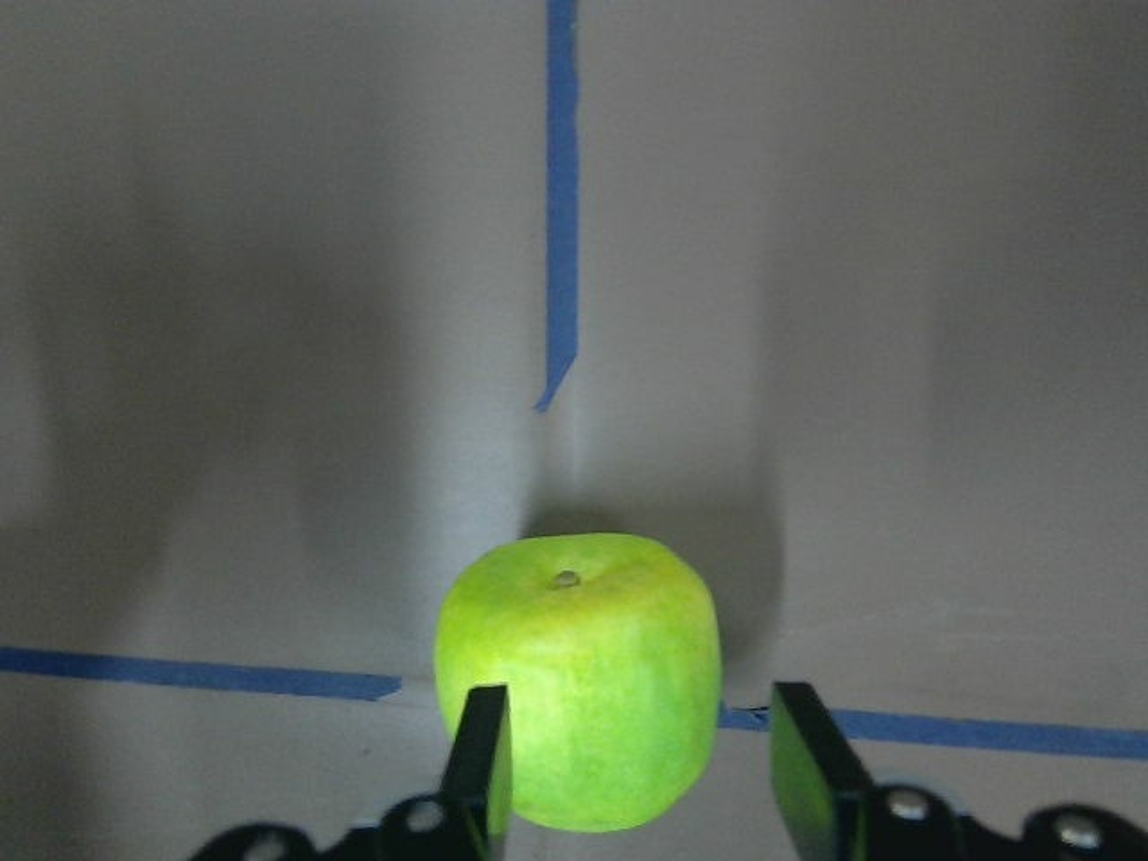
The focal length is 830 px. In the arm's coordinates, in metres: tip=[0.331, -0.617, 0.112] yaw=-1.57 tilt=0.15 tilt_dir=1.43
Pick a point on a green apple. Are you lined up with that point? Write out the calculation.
Green apple: at (596, 626)
Where the gripper would land: (655, 635)
Offset right in the picture ≈ -0.015 m
Offset up in the picture ≈ 0.003 m
Picture right, in the arm's axes = (cos(yaw), sin(yaw)) = (cos(-1.57), sin(-1.57)) = (0.001, -1.000)
Picture up, in the arm's axes = (-sin(yaw), cos(yaw)) = (1.000, 0.001)
Move = offset right × picture right + offset up × picture up = -0.015 × (0.001, -1.000) + 0.003 × (1.000, 0.001) = (0.003, 0.015) m
Goal = tip + move = (0.331, -0.617) + (0.003, 0.015) = (0.334, -0.602) m
Length of the move = √(0.003² + 0.015²) = 0.015 m
Lined up (within 0.02 m)? 0.015 < 0.02, so yes
